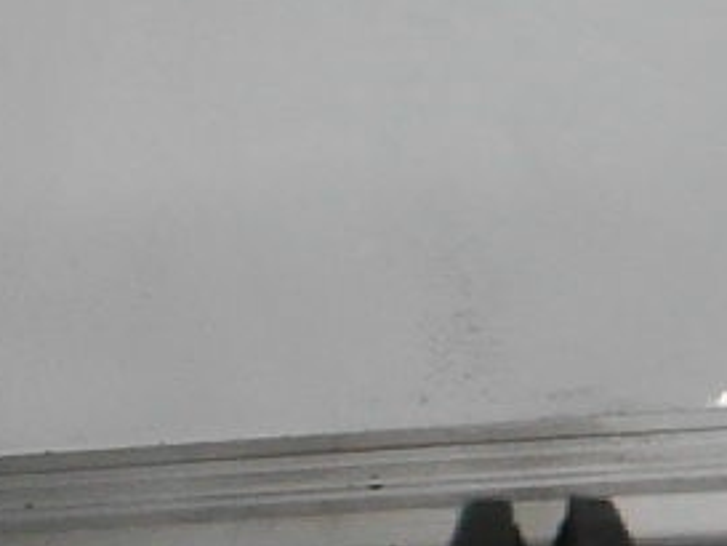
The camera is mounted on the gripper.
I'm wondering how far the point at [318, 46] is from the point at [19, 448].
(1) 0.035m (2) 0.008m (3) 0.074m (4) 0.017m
3
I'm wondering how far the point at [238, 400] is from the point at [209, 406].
0.004m
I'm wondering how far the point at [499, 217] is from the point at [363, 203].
0.020m
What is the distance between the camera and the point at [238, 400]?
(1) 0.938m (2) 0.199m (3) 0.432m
2
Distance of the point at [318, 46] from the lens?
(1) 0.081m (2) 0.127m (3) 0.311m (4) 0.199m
4
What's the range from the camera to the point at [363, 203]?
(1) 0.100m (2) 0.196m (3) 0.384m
2
